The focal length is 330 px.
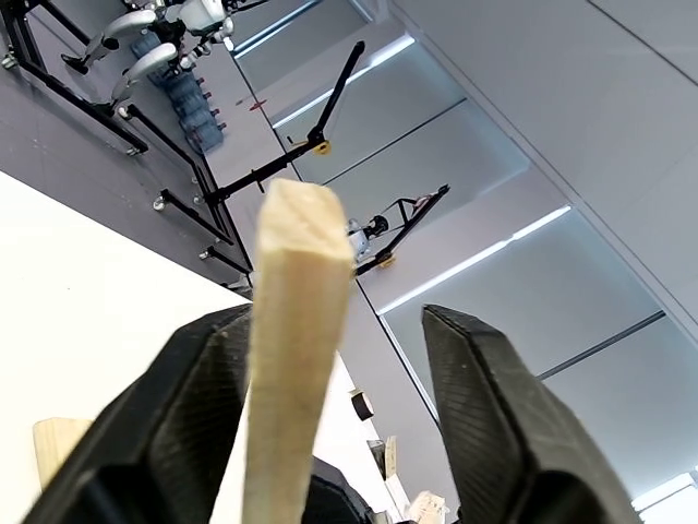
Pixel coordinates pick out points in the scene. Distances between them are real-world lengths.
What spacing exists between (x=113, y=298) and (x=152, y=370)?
16.53 inches

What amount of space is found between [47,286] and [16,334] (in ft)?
0.224

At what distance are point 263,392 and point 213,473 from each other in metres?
0.018

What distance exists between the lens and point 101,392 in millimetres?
325

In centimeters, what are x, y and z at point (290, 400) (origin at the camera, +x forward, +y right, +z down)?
(7.4, -1.3, 2.6)

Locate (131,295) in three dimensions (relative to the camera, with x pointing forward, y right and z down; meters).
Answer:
(0.435, -0.285, 0.013)

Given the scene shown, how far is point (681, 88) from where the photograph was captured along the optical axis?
4.984 ft

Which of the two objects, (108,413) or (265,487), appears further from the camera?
(265,487)

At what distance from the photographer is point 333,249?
6.8 cm

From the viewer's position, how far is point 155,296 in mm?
482

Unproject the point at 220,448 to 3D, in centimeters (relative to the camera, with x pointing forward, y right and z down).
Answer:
(7.1, -2.7, 3.5)

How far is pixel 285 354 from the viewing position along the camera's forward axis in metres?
0.071

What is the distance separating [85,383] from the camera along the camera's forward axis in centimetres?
31.3

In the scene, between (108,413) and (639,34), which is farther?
(639,34)

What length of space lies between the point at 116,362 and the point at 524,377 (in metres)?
0.416

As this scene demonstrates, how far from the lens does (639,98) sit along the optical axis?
5.647ft

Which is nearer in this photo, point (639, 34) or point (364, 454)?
point (364, 454)

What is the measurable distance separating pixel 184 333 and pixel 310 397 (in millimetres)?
30

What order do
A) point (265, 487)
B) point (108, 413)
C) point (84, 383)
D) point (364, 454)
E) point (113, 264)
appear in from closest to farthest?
point (108, 413) → point (265, 487) → point (84, 383) → point (113, 264) → point (364, 454)

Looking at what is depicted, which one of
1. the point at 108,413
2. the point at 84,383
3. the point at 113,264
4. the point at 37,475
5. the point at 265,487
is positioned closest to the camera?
the point at 108,413

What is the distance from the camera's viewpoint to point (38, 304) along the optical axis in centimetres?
31.0

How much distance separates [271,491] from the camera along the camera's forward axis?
8.3 centimetres

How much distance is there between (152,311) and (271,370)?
460 mm
